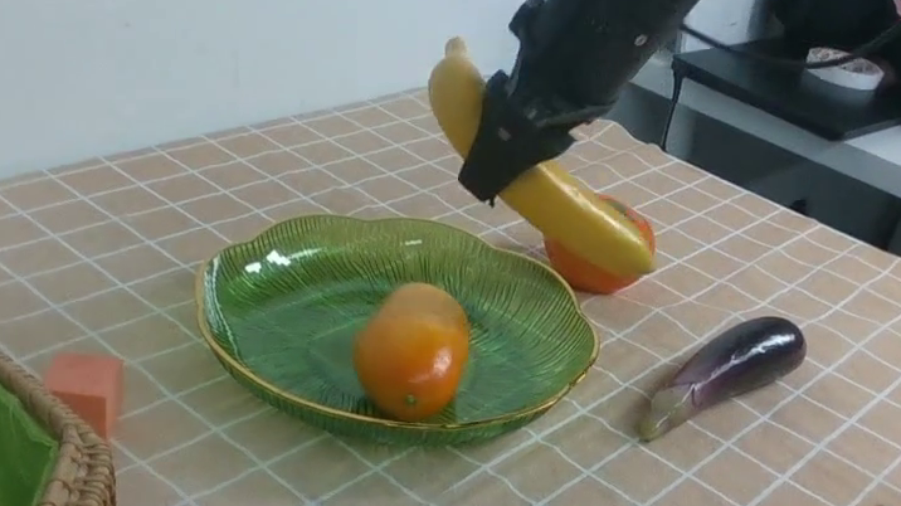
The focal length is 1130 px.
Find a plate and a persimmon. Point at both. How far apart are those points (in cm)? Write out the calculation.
Plate: pixel (292, 287), depth ≈ 78.0 cm
Persimmon: pixel (410, 350), depth ≈ 65.1 cm
Difference in the image plane ≈ 9.6 cm
Depth difference = 78.0 − 65.1 = 12.9 cm
Total distance = √(difference in the image plane² + depth difference²) = √(9.6² + 12.9²) = 16.1 cm
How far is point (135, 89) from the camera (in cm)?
94.4
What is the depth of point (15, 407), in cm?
44.4
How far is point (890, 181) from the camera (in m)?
1.32
